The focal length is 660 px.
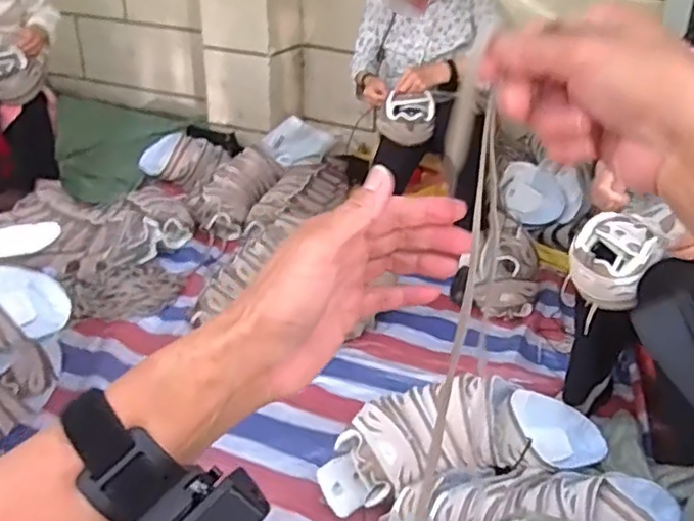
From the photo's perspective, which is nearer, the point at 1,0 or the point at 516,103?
the point at 516,103

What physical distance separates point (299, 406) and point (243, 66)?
1.412 meters

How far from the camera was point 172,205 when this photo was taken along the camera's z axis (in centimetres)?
203.1

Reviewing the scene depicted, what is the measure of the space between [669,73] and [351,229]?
0.534 ft

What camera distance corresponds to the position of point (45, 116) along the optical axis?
208.9 centimetres

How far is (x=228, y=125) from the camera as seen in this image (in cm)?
256.6

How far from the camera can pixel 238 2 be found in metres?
2.269

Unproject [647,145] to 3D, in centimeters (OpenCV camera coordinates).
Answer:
(13.2, -5.0, 27.4)

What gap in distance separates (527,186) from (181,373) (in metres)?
1.822

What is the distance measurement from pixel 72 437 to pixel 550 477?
94.7 centimetres

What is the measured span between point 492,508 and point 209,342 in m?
0.847

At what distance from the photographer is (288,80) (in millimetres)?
2544

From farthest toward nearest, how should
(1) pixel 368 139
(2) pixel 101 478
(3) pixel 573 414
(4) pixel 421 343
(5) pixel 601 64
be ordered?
(1) pixel 368 139 > (4) pixel 421 343 > (3) pixel 573 414 > (2) pixel 101 478 > (5) pixel 601 64

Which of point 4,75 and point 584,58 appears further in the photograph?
point 4,75

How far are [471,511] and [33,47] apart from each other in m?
2.023

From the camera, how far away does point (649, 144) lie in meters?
0.273

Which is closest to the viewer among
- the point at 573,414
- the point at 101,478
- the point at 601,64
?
the point at 601,64

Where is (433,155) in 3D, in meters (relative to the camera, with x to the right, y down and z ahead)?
(0.251, -0.301, 1.827)

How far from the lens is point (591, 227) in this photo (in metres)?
1.089

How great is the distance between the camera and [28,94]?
2.025 m

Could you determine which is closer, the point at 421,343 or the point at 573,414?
the point at 573,414

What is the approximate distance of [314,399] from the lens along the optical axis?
1505 millimetres

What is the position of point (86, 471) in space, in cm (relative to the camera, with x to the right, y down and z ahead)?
(-11.1, 9.0, 30.4)
